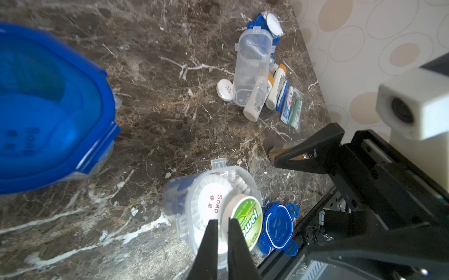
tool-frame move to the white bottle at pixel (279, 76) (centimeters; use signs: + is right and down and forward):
(14.9, -4.2, 37.1)
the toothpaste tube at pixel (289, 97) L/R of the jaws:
right
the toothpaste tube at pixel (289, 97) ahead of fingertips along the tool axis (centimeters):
38.1
